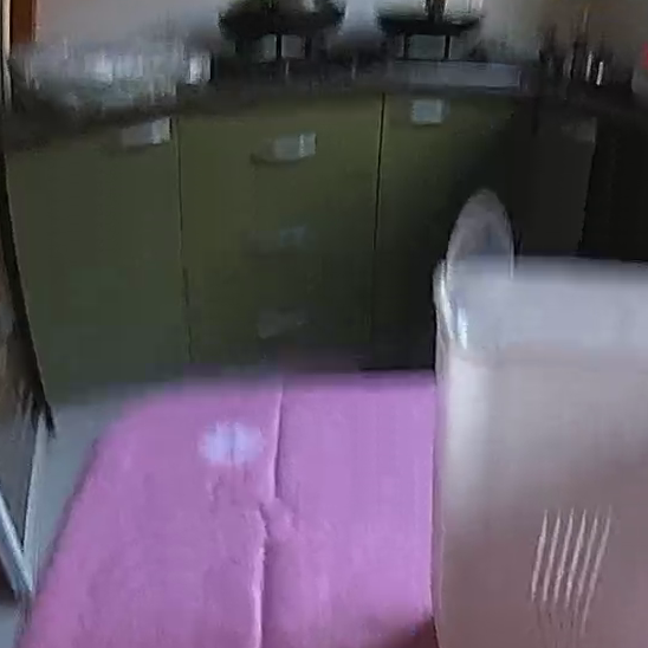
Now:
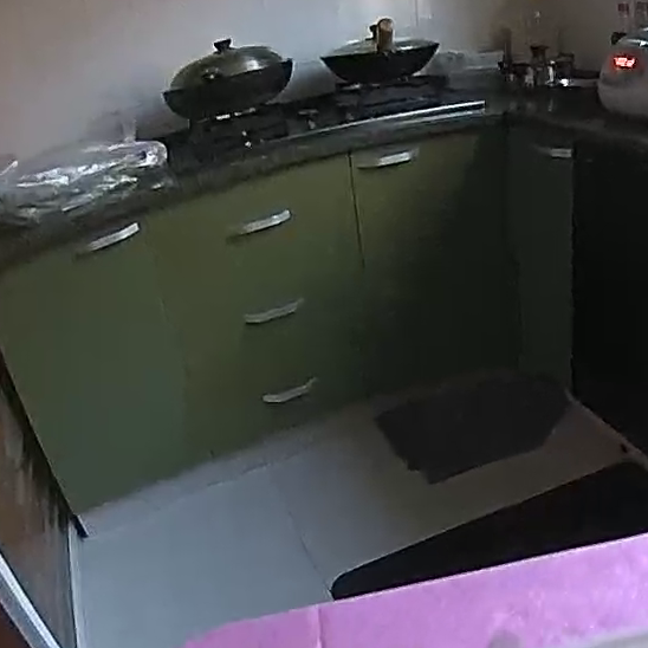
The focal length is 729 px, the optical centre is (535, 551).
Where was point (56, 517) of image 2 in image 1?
[29, 406]
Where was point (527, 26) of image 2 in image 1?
[574, 23]
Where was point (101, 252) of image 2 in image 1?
[128, 151]
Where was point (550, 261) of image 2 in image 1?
[556, 238]
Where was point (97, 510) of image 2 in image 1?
[69, 407]
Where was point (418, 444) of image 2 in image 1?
hidden
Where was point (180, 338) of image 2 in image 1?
[186, 248]
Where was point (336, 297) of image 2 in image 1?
[344, 237]
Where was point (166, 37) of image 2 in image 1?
out of view
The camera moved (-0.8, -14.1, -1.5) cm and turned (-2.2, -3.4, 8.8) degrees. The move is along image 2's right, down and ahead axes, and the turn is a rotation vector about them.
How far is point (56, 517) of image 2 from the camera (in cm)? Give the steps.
Same point in image 1: (29, 406)
Lens distortion: too large to triangulate
Depth by eye: about 148.4 cm
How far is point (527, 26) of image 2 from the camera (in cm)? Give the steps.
Same point in image 1: (574, 23)
Lens distortion: too large to triangulate
Depth by eye: about 182.4 cm
